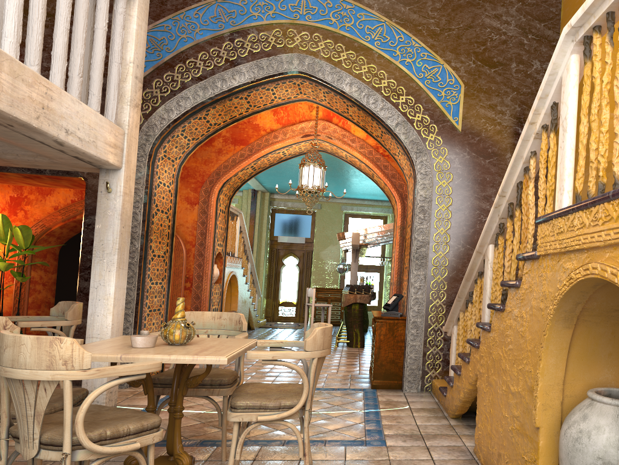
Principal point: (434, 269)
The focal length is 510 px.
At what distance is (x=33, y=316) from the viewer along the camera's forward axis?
5344 millimetres

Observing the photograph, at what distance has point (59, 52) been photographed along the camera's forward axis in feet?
12.6

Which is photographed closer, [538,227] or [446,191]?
[538,227]

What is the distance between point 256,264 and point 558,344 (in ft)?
51.2

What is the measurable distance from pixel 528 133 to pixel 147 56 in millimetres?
5863

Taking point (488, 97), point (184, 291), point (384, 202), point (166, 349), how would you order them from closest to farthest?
point (166, 349)
point (488, 97)
point (184, 291)
point (384, 202)

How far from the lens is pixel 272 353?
3496mm

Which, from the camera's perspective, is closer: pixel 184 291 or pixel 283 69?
pixel 283 69

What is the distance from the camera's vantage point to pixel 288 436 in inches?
194

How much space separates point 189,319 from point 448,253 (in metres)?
3.72

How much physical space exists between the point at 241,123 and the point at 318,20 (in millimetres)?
3616

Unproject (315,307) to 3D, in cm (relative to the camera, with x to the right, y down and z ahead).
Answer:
(-394, 129, 1734)

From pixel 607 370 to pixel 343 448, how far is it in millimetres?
2571

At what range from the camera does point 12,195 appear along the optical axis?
9.54m

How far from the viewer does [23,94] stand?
3405mm

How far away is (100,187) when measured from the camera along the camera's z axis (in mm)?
4829

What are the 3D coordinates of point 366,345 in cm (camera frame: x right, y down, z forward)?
(-159, 184, 1246)

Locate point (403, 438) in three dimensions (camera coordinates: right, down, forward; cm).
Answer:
(-27, 166, 504)

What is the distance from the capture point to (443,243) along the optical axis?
745cm

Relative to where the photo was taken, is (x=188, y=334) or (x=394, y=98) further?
(x=394, y=98)

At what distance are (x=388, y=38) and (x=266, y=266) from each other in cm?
1204

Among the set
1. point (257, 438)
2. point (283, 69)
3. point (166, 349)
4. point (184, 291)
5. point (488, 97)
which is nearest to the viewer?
point (166, 349)

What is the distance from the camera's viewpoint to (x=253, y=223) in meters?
17.1
